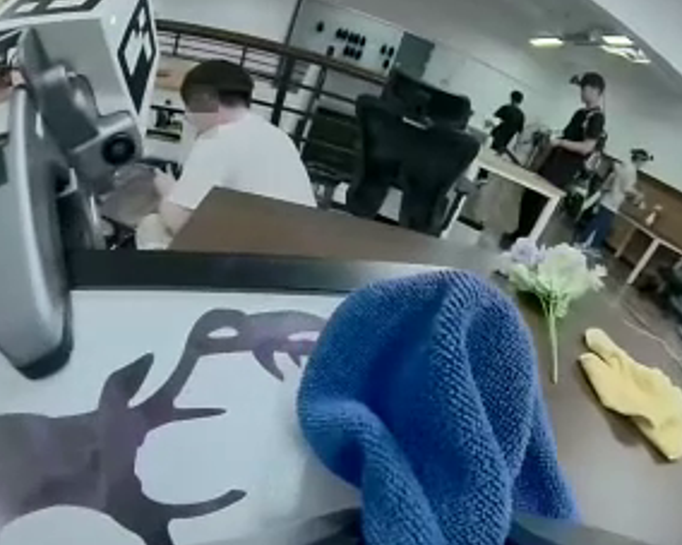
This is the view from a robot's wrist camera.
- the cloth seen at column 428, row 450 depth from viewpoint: 0.080 metres.
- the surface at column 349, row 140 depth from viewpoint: 2.912 metres.
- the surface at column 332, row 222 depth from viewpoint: 0.596 metres.
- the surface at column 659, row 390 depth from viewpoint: 0.341 metres.
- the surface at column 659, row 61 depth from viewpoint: 2.170 metres.
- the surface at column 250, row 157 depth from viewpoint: 1.149 metres.
